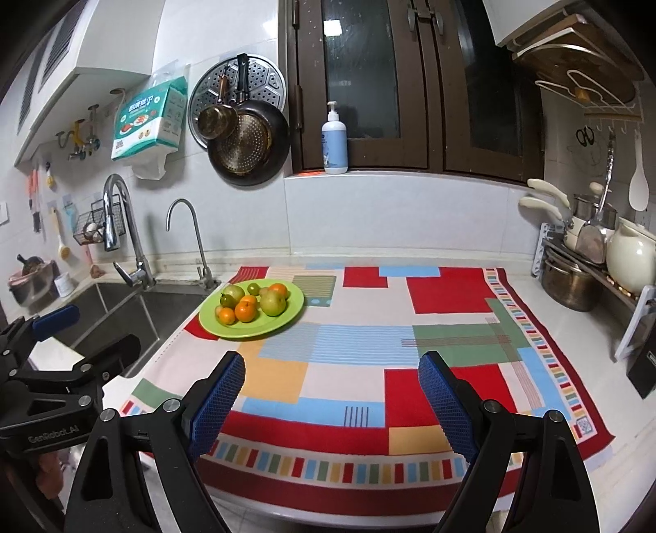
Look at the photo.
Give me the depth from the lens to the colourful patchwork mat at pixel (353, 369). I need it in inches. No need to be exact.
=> Roughly 14 in.
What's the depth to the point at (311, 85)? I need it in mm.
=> Roughly 521 mm.
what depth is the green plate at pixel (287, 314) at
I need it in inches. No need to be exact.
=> Roughly 18 in.
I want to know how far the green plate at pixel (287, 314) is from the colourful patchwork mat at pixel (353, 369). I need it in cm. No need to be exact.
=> Roughly 17 cm.
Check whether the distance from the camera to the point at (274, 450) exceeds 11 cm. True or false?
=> True.
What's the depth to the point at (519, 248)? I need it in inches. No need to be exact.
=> Roughly 23 in.
